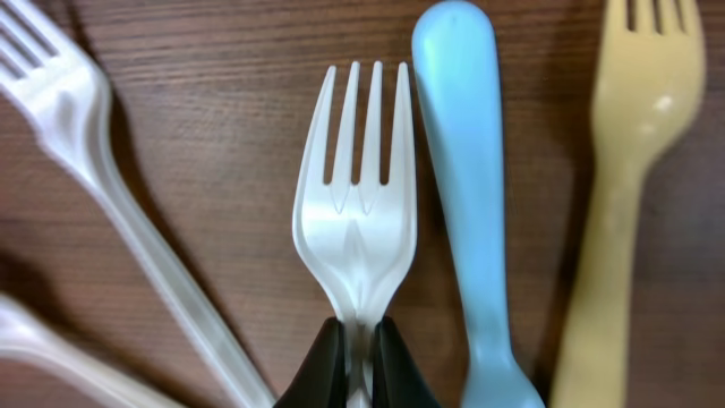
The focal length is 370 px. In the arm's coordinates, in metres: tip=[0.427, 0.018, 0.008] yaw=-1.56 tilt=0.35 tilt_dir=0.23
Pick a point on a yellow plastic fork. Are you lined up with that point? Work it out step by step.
Yellow plastic fork: at (650, 71)
Going straight down, the gripper lands at: (365, 304)
Gap right in the picture ≈ 0.072 m
Gap up in the picture ≈ 0.067 m
Picture right, in the arm's axes = (cos(yaw), sin(yaw)) = (cos(-1.56), sin(-1.56)) = (0.011, -1.000)
Picture up, in the arm's axes = (-sin(yaw), cos(yaw)) = (1.000, 0.011)
Move = gap right · picture right + gap up · picture up = 0.072 · (0.011, -1.000) + 0.067 · (1.000, 0.011) = (0.068, -0.071) m
Goal = tip + move = (0.427, 0.018) + (0.068, -0.071) = (0.495, -0.053) m
Length of the move = √(0.068² + (-0.071)²) = 0.098 m
Lined up (within 0.02 m)? 0.098 ≥ 0.02, so no
